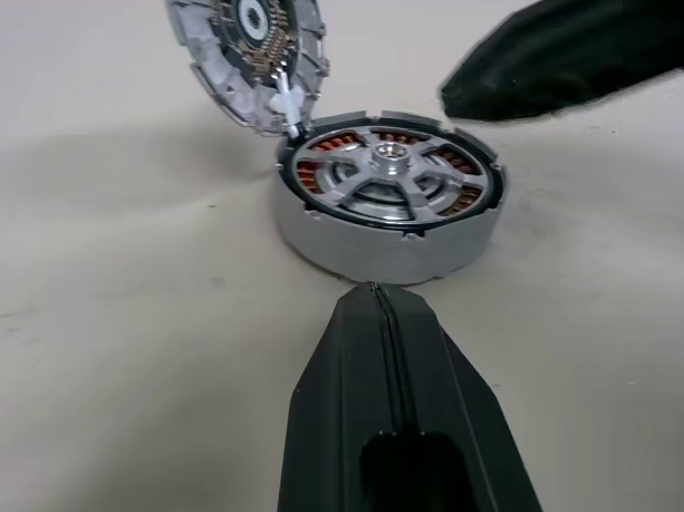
How far away does the spoked rotor seen at <388, 179> sit from the point where this was shot (metres)? A rough figure will do. Digits only. -> 0.17
How far away does the motor housing seen at <371, 247> sit from the point where this was shot (metres)? A rough figure will do. Digits only. -> 0.15
How far away does the lid seen at <248, 36> sit from the point where this was shot (metres)? A rough figure will do. Digits only. -> 0.17
How far away does the spot at <398, 277> sit from the point where this was shot (metres)? A rough figure will do. Digits only. -> 0.16
How far away does the spot at <246, 248> sit from the point where this was shot (metres)? A rough figure will do. Digits only. -> 0.17
How far away does the spot at <265, 208> sit from the point where this was shot (metres)? A rough figure will do. Digits only. -> 0.19
At what distance from the camera does the spot at <625, 21> appear (metres)? A rough figure will do. Digits only. -> 0.12
